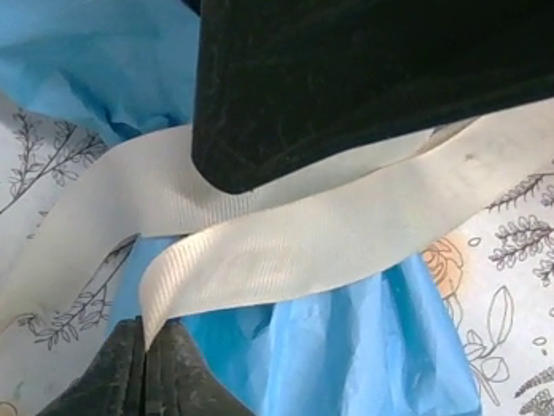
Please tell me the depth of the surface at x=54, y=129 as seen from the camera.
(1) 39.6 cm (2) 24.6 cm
(2)
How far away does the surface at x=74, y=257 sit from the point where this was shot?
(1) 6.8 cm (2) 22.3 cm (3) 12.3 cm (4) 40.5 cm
(2)
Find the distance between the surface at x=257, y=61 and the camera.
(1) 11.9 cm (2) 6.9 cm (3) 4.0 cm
(1)
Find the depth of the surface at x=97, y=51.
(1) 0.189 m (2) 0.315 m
(1)
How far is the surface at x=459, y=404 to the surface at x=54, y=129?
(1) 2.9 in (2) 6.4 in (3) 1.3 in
(2)
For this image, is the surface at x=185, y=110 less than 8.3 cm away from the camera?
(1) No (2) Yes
(1)
